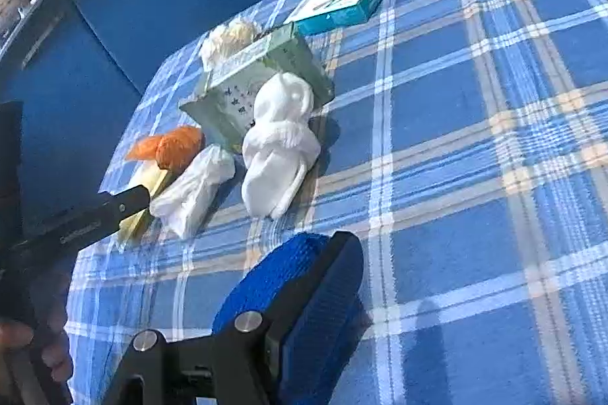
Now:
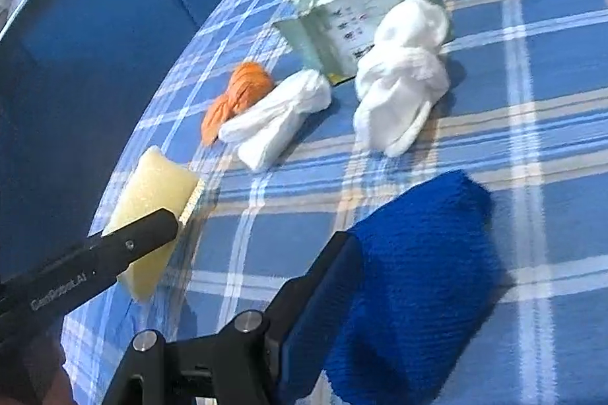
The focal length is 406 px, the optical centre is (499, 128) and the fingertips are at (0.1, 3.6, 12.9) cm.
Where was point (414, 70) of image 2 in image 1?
[282, 142]
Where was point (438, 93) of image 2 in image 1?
[312, 156]
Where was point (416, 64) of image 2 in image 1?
[283, 136]
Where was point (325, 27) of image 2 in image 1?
[221, 105]
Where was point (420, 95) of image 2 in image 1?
[294, 161]
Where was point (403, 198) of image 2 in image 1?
[267, 258]
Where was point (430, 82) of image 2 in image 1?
[300, 148]
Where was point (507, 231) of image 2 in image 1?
[364, 277]
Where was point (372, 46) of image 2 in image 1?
[253, 121]
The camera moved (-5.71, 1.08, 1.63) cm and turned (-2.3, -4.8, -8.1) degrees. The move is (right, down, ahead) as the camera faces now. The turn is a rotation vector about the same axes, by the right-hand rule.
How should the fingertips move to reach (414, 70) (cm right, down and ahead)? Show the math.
Same point in image 1: (282, 142)
Lens distortion: too large to triangulate
Estimated depth ~ 18.3 cm
Right of the camera = (x - centre x) * depth / focal length = (414 - 499) * 18.3 / 406 = -3.8 cm
Down from the camera = (y - centre y) * depth / focal length = (70 - 128) * 18.3 / 406 = -2.6 cm
From the fingertips = (right, down, depth) - fingertips = (-3.8, -2.6, 18.3) - (0.1, 3.6, 12.9) = (-3.9, -6.2, 5.4) cm
If I closed now, would that point be between the fingertips? no
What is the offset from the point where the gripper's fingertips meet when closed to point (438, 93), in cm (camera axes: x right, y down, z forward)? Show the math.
Same point in image 1: (312, 156)
Lens distortion: too large to triangulate
Estimated depth ~ 20.3 cm
Right of the camera = (x - centre x) * depth / focal length = (438 - 499) * 20.3 / 406 = -3.0 cm
Down from the camera = (y - centre y) * depth / focal length = (93 - 128) * 20.3 / 406 = -1.8 cm
From the fingertips = (right, down, depth) - fingertips = (-3.0, -1.8, 20.3) - (0.1, 3.6, 12.9) = (-3.1, -5.4, 7.4) cm
If I closed now, would that point be between the fingertips? no
